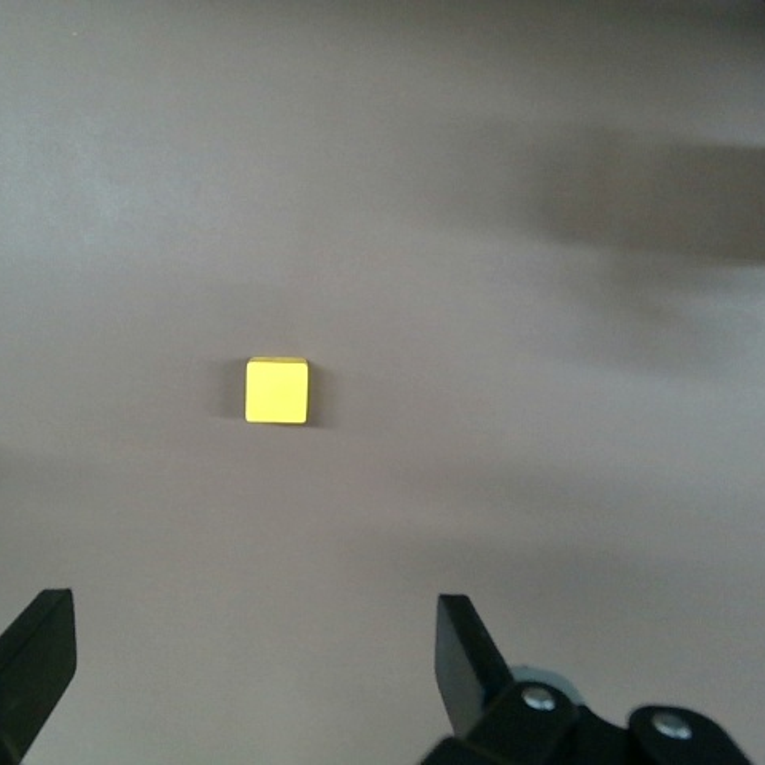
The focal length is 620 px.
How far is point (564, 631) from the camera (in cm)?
56.7
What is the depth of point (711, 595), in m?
0.56
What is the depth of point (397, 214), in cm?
52.1
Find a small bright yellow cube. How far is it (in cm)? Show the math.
Location: (278, 381)
Endpoints: (277, 357), (277, 423)
Span in pixels = 423 - 357 = 66 px
Actual span ≈ 5.3 cm
Depth = focal length * actual span / span in pixels = 620 * 5.3 / 66 = 49.8 cm
